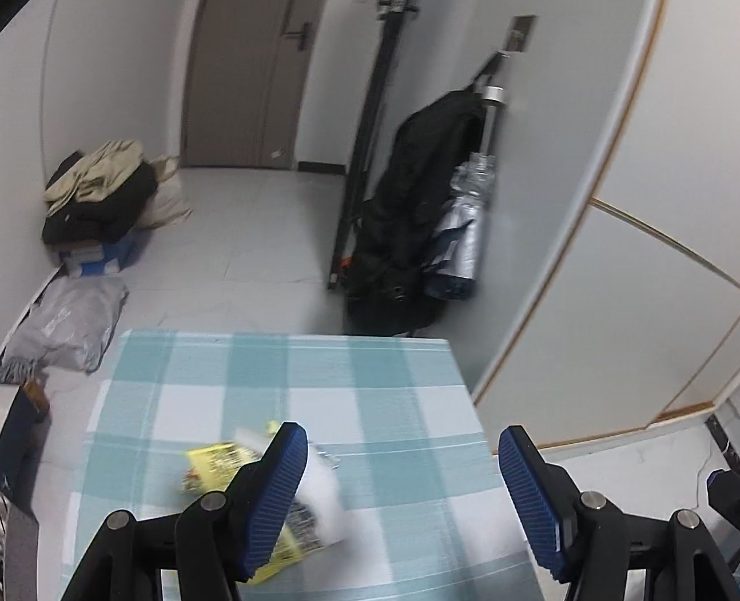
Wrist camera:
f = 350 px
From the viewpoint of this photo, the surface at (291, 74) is 194.8cm away.
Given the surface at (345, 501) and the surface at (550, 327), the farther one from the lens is the surface at (550, 327).
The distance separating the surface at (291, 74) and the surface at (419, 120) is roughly 200.7cm.
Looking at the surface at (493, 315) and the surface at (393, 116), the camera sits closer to the surface at (493, 315).
